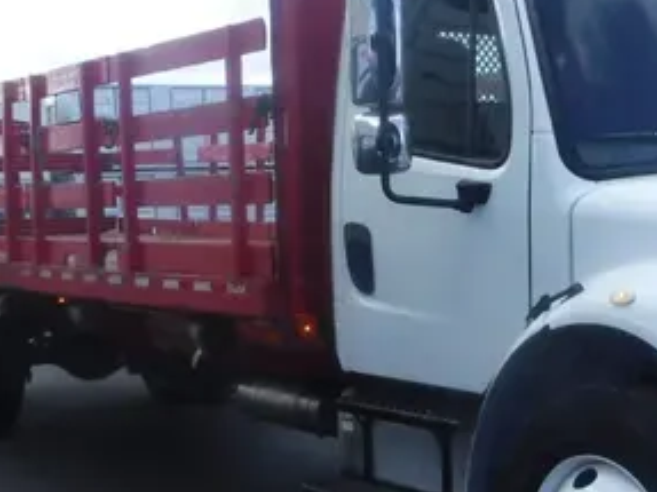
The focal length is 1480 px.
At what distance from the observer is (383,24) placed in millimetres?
4900

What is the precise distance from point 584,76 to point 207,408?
6511 mm

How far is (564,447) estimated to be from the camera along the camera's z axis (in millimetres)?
4432

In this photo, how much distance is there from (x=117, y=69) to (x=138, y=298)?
1033mm

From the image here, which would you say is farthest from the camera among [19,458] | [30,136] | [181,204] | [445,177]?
[19,458]

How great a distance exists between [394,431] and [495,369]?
653mm

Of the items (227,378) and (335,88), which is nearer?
(335,88)

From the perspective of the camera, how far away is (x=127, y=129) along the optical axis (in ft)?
22.2

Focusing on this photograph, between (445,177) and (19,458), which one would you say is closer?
(445,177)

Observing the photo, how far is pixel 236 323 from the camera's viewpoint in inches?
251

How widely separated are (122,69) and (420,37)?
2.12m

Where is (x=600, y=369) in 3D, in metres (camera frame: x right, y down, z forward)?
(0.82, 0.37, 4.41)

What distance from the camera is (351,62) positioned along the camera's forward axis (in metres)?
5.51

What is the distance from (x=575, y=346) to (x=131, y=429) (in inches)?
237

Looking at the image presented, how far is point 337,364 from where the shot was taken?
5.96m

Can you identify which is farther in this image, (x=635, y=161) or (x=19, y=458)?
(x=19, y=458)

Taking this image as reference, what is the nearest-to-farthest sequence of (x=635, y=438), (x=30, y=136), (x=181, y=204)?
(x=635, y=438) < (x=181, y=204) < (x=30, y=136)

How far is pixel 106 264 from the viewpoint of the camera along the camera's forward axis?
7.06 meters

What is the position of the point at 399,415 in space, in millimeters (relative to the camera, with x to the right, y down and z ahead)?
(263, 630, 5488)

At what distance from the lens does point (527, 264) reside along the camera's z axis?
4.87 m

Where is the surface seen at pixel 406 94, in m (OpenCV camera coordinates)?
(0.26, -0.51, 5.04)

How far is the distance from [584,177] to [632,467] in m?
1.01

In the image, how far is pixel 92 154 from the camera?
7155mm
